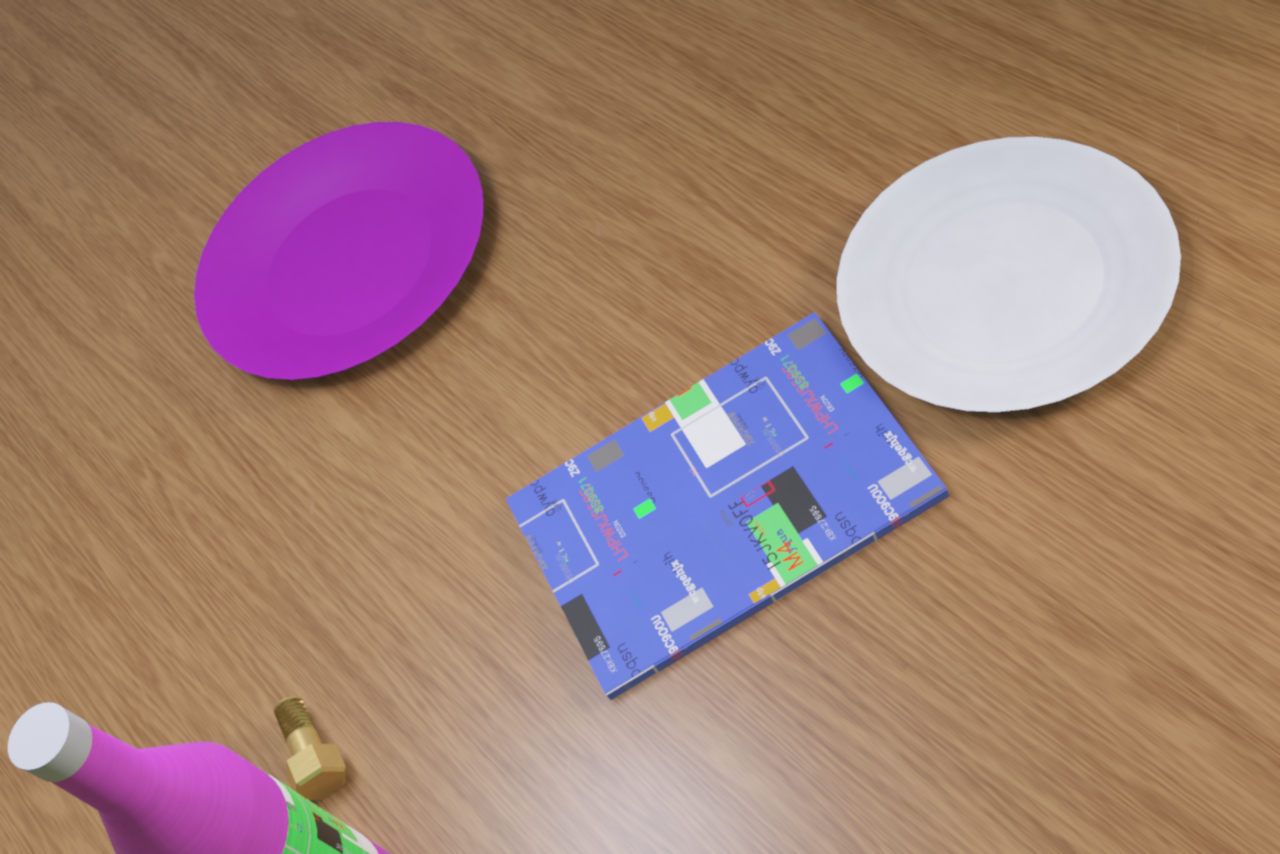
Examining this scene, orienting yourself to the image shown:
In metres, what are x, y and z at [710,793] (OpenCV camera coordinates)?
(0.040, 0.208, 0.878)

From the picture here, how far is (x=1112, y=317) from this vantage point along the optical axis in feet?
3.10

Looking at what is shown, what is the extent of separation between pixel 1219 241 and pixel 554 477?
1.460 feet

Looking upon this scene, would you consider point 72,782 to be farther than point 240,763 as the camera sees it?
No

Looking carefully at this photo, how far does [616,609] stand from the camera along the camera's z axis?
3.105 ft

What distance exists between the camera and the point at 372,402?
3.631ft

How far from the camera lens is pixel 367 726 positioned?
970 millimetres

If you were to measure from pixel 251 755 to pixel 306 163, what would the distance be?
48.7cm

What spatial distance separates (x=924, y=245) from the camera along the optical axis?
102.2 cm

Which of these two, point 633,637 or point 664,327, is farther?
point 664,327

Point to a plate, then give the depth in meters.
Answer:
(1008, 274), 0.990 meters

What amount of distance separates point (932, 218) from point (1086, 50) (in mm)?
173

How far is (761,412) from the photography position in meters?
0.99

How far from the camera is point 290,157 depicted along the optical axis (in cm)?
123.4

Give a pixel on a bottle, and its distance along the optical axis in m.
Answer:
(175, 793), 0.719 m

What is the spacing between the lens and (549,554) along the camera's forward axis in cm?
98.2

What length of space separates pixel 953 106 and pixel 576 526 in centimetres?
39.9

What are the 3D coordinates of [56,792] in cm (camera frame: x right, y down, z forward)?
(-38.5, 24.1, 101.8)

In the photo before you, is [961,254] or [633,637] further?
[961,254]
